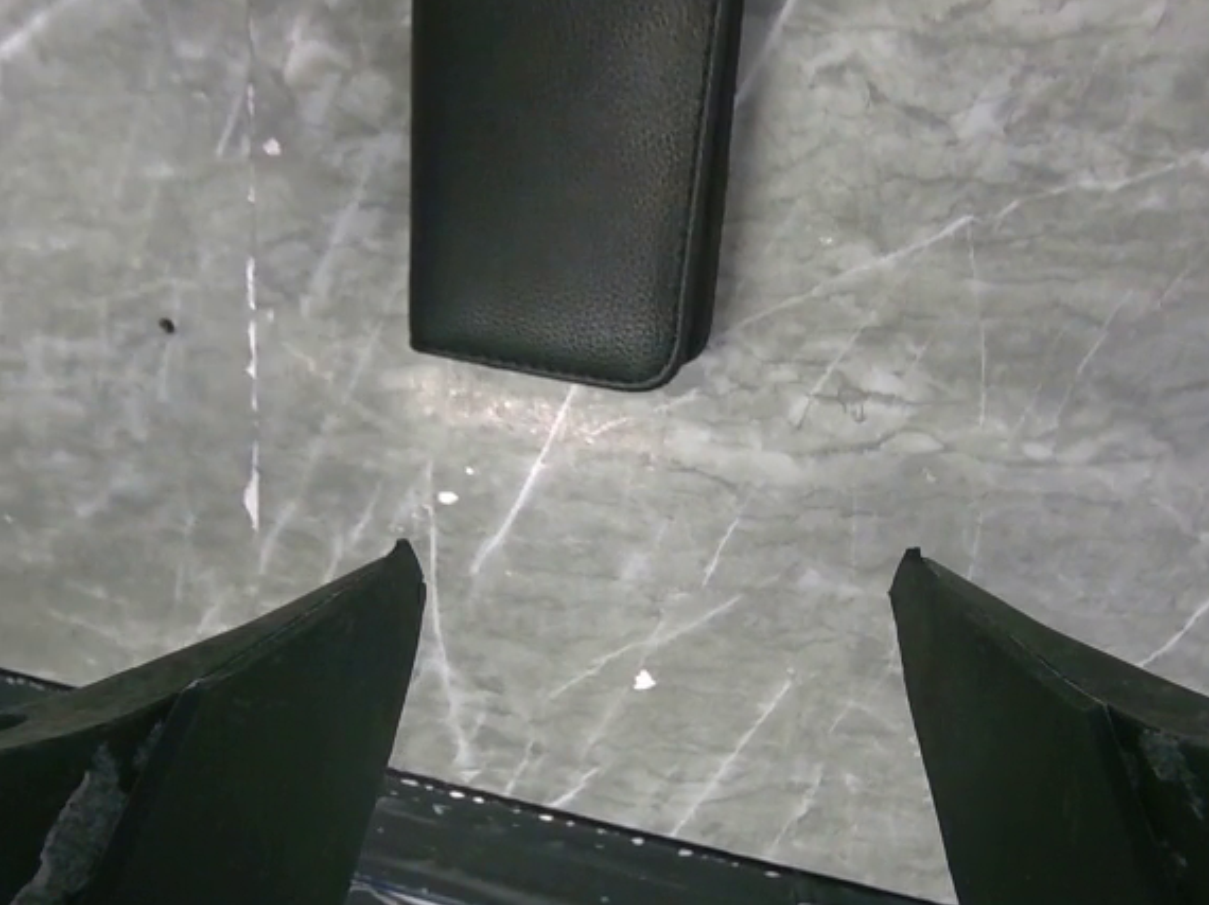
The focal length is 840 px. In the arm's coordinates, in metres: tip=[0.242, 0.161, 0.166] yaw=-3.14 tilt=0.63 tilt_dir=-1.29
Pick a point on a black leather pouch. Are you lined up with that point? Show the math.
Black leather pouch: at (571, 81)
Spot straight below the gripper: (760, 404)
Offset right in the image ~ -0.055 m
Offset up in the image ~ 0.102 m
Image right, in the arm's axes = (cos(yaw), sin(yaw)) = (cos(-3.14), sin(-3.14)) = (-1.000, -0.002)
Image up, in the arm's axes = (-sin(yaw), cos(yaw)) = (0.002, -1.000)
Move = offset right * image right + offset up * image up = -0.055 * (-1.000, -0.002) + 0.102 * (0.002, -1.000) = (0.055, -0.102) m
New position = tip + move = (0.242, 0.161) + (0.055, -0.102) = (0.297, 0.059) m
Length of the move = sqrt(0.055**2 + (-0.102)**2) = 0.116 m
Lined up (within 0.02 m)? 0.116 >= 0.02, so no
